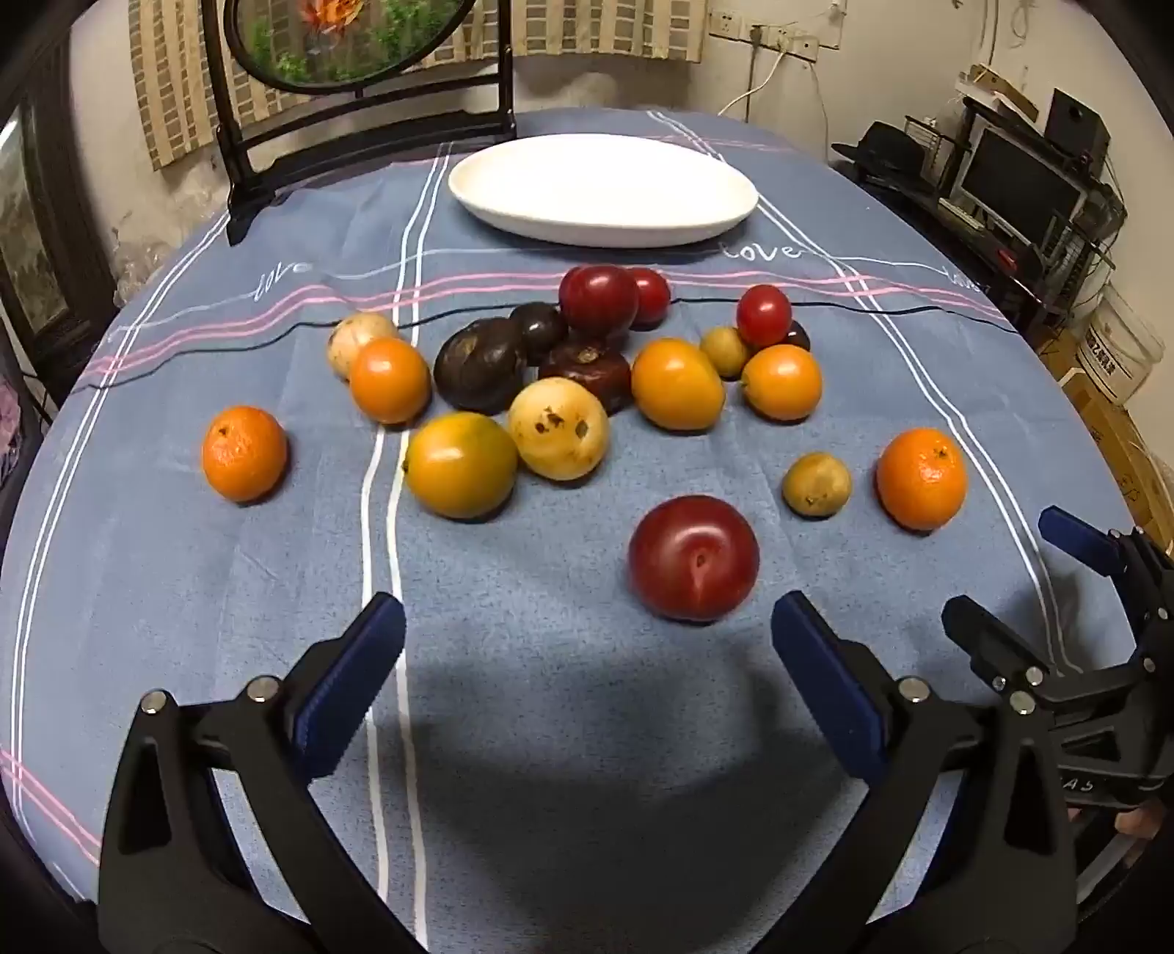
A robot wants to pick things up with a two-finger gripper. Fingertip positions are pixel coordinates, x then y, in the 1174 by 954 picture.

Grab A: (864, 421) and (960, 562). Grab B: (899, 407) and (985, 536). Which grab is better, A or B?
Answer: A

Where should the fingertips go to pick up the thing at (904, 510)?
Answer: [[866, 437], [953, 546]]

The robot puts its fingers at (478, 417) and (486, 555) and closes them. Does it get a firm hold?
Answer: Yes

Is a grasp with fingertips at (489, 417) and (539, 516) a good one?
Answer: Yes

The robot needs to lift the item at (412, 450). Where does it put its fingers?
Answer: [[401, 502], [619, 430]]

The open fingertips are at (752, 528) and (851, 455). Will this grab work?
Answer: Yes

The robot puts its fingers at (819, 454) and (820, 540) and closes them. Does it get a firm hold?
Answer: Yes

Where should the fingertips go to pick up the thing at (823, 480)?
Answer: [[781, 539], [831, 450]]

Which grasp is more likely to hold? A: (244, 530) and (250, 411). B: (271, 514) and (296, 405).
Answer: A

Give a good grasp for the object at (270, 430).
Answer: [[206, 512], [298, 413]]

